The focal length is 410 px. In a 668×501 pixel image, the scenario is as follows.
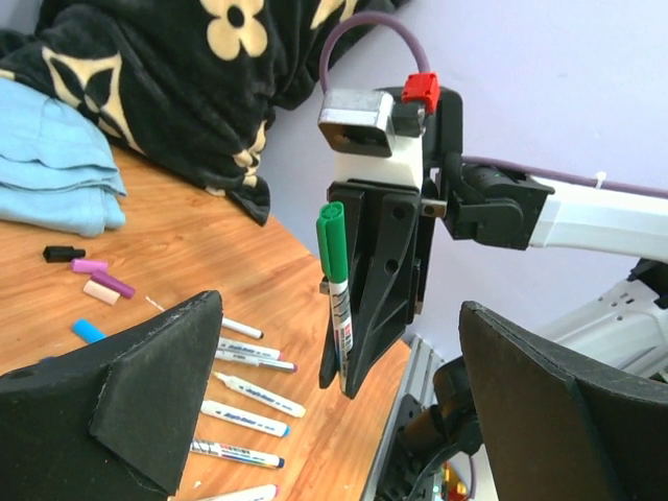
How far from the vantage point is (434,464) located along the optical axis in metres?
0.484

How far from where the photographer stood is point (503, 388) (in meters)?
0.106

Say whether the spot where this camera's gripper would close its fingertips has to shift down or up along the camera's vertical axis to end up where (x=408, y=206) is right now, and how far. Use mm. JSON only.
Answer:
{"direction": "up", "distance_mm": 47}

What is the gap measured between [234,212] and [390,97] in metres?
0.503

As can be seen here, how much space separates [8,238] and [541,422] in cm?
44.9

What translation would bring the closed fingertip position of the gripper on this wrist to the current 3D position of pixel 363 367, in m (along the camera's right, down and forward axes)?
(0.015, 0.050, 0.097)

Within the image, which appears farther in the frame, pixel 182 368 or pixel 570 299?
pixel 570 299

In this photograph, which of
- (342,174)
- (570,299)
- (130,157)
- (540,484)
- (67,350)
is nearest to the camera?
(540,484)

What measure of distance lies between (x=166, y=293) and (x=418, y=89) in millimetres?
348

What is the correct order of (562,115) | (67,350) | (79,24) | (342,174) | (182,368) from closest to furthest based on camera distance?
(182,368) < (342,174) < (67,350) < (79,24) < (562,115)

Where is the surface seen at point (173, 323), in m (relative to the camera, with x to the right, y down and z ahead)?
(-0.045, 0.019, 0.109)

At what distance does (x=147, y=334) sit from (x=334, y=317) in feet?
0.431

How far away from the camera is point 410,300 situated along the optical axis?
290mm

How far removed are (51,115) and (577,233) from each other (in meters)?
0.594

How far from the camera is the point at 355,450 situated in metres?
0.468

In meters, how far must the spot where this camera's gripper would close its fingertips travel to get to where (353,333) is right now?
0.100

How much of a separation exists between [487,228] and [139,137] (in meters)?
0.485

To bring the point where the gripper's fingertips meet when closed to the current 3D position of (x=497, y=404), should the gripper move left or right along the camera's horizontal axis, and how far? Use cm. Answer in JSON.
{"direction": "right", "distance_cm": 4.3}

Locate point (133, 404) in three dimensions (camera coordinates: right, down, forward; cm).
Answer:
(-4.5, 3.3, 8.8)

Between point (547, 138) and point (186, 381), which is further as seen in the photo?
point (547, 138)

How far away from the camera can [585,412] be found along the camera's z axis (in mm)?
71

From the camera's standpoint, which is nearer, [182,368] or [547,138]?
[182,368]

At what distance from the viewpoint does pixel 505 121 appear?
26.84 inches

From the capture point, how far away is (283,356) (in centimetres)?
50.4

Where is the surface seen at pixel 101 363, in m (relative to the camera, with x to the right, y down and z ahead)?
(-0.048, 0.022, 0.081)

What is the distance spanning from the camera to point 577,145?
2.153 feet

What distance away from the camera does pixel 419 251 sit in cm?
28.5
